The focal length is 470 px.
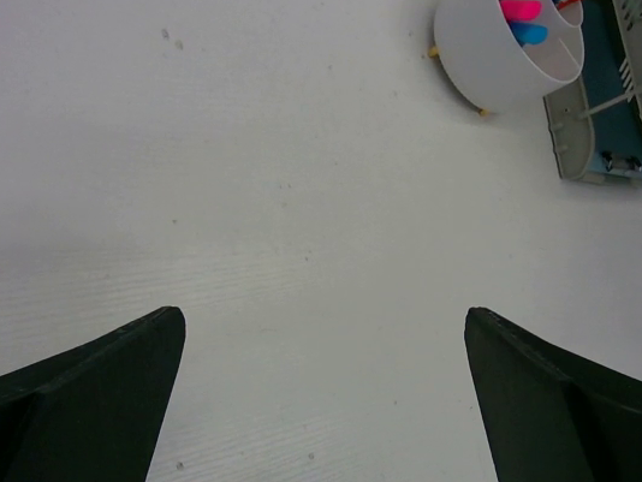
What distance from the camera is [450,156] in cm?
48.0

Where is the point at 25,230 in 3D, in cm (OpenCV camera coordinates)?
(-16.6, -0.6, 27.0)

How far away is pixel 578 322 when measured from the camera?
54.0cm

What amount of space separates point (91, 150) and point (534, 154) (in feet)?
1.60

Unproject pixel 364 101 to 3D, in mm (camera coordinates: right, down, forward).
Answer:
(40, -127, 433)

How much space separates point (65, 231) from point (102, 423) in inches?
8.35

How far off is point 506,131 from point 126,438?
0.54 meters

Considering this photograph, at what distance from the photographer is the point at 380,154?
0.43 meters

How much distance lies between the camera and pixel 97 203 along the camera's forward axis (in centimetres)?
29.4

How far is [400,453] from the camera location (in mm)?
367

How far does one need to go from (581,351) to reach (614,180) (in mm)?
260

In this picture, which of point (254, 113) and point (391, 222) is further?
point (391, 222)

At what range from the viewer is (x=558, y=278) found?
0.54m

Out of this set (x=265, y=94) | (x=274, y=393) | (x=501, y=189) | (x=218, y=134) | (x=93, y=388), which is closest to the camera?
(x=93, y=388)

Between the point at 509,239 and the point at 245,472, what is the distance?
0.36 m

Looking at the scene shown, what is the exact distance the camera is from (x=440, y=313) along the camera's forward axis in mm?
424

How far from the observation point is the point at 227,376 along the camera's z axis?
1.015 ft

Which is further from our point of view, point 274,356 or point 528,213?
point 528,213

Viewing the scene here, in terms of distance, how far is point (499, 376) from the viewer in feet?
0.38

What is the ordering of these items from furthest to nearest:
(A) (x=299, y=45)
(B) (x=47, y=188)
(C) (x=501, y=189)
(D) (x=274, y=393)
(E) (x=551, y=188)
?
(E) (x=551, y=188) → (C) (x=501, y=189) → (A) (x=299, y=45) → (D) (x=274, y=393) → (B) (x=47, y=188)

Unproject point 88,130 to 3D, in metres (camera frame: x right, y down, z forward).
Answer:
(-0.145, -0.069, 0.301)

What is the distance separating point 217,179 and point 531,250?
0.37m

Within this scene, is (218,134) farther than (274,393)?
Yes
